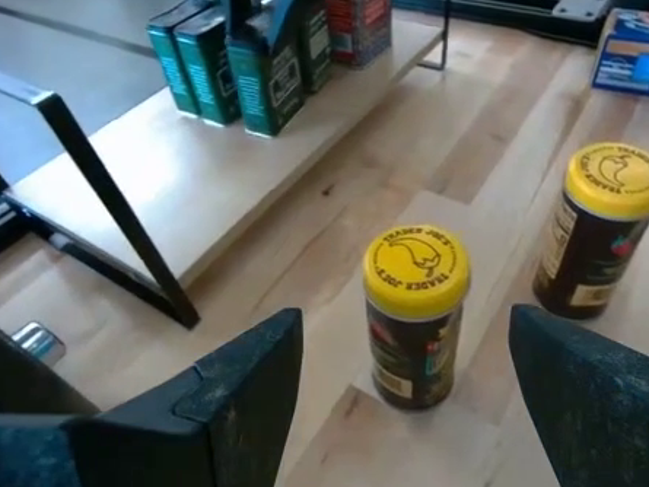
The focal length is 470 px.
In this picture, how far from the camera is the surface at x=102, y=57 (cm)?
Approximately 279.7 cm.
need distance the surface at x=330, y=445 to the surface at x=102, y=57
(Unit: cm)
Approximately 306.9 cm.
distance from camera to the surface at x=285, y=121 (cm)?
Approximately 41.1 cm.
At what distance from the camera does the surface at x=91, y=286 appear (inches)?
Approximately 14.7 in.
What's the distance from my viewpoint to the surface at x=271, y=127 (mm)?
Approximately 399 mm.
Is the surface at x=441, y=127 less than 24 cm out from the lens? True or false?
False.
